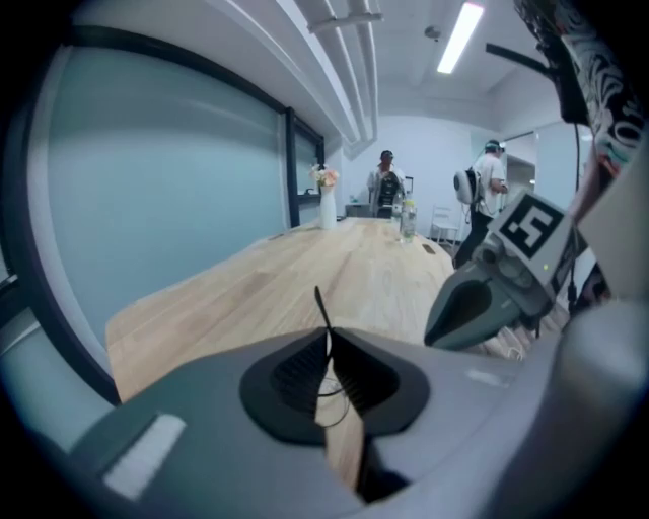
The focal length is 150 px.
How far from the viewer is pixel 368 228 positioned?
903mm

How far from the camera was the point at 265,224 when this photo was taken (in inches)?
48.98

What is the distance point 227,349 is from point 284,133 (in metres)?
1.722

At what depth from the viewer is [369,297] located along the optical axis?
29.0 centimetres

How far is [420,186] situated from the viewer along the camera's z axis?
9.188 feet

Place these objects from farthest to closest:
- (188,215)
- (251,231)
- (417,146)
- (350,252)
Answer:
(417,146), (251,231), (188,215), (350,252)

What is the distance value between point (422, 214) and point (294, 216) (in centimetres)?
284.8

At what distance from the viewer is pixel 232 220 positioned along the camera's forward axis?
3.014 ft

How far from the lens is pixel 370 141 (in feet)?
9.036

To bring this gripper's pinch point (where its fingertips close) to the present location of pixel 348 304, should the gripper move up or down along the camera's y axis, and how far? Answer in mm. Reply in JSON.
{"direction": "down", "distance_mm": 37}

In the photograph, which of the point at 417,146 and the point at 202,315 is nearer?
the point at 202,315

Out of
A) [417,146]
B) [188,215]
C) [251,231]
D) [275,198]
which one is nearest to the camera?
[188,215]

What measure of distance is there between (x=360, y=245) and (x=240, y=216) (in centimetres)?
86.9

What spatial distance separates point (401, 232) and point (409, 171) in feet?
9.934

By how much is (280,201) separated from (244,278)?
4.013 feet

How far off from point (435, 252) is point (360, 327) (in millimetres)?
484

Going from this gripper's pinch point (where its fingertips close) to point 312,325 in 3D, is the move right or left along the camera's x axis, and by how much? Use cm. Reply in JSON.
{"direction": "left", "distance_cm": 3.1}

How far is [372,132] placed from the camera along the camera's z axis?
2338 mm

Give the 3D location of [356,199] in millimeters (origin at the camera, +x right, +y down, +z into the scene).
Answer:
(628, -1231, 3205)

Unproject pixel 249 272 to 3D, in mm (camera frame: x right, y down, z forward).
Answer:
(-213, 46, 393)

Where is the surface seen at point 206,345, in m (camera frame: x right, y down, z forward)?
(-0.179, 0.133, 0.172)

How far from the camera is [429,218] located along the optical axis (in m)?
2.953

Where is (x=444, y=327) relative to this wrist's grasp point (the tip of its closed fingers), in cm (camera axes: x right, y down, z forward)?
(12.3, 2.8, 2.8)

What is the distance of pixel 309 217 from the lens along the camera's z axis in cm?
208.1

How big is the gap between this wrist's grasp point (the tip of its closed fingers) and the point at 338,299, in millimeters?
180

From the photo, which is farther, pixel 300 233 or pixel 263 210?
pixel 263 210

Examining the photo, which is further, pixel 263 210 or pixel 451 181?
pixel 451 181
